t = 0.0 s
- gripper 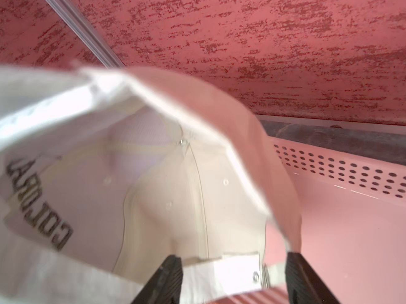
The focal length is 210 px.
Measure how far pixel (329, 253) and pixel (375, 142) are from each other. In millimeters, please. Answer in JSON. {"result_mm": 200}
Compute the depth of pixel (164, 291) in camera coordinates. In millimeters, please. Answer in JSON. {"result_mm": 74}
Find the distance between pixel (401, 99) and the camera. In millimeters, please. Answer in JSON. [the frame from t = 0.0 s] {"result_mm": 303}
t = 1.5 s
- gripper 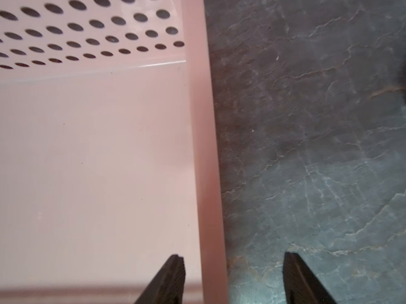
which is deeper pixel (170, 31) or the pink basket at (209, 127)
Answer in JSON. {"result": "pixel (170, 31)"}
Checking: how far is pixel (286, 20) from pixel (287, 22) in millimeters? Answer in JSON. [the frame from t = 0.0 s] {"result_mm": 4}
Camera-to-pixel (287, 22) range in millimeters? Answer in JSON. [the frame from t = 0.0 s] {"result_mm": 307}
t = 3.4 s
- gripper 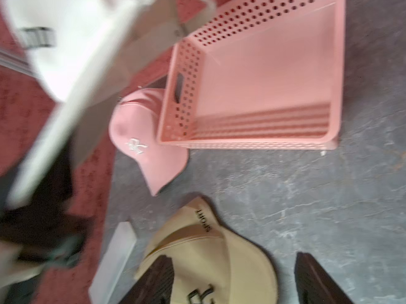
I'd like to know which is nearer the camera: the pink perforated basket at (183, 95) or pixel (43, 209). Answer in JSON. {"result": "pixel (43, 209)"}
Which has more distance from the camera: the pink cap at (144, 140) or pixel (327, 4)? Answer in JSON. {"result": "pink cap at (144, 140)"}
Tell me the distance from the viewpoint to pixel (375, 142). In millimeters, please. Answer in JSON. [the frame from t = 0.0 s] {"result_mm": 327}
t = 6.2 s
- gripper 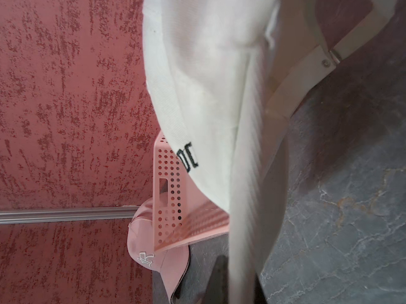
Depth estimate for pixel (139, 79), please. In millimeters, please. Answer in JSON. {"result_mm": 441}
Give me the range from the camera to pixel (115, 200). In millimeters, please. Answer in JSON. {"result_mm": 857}
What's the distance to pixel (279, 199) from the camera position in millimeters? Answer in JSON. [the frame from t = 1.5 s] {"result_mm": 165}
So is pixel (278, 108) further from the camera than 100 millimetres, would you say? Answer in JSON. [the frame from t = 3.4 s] {"result": true}
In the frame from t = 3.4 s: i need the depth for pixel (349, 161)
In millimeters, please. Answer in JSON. {"result_mm": 265}
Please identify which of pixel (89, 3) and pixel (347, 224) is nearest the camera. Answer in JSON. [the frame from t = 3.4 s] {"result": "pixel (89, 3)"}
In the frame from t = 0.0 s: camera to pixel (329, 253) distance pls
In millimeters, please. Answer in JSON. {"result_mm": 278}
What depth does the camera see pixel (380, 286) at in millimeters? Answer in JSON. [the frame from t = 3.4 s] {"result_mm": 220}
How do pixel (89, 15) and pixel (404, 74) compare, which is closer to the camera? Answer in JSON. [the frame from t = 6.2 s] {"result": "pixel (404, 74)"}
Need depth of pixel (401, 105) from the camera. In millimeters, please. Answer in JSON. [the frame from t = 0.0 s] {"result_mm": 311}
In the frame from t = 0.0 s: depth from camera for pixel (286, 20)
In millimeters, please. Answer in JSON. {"result_mm": 305}
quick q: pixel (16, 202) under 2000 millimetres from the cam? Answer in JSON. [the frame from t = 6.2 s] {"result": true}
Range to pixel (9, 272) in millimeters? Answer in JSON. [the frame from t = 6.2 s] {"result_mm": 721}
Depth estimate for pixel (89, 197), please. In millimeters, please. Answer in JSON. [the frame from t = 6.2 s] {"result_mm": 807}
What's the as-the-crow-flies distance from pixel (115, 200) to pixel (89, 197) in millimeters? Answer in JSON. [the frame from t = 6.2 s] {"result_mm": 87}
